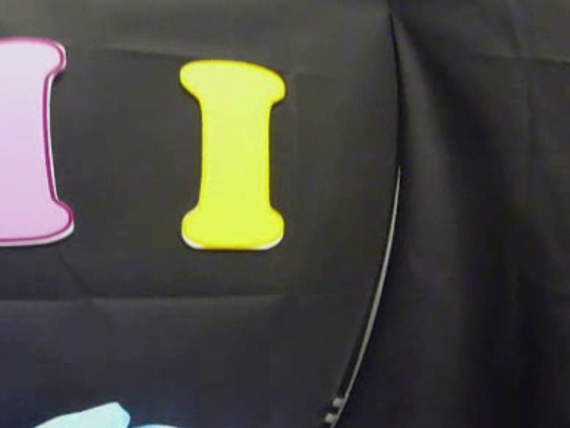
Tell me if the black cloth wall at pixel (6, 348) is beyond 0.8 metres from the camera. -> No.
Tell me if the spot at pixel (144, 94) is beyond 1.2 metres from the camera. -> No.
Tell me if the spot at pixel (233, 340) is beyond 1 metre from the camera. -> No.
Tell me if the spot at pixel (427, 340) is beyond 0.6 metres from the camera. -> Yes.
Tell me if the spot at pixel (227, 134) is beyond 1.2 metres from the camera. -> No.
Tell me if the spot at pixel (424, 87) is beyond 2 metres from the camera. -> No.
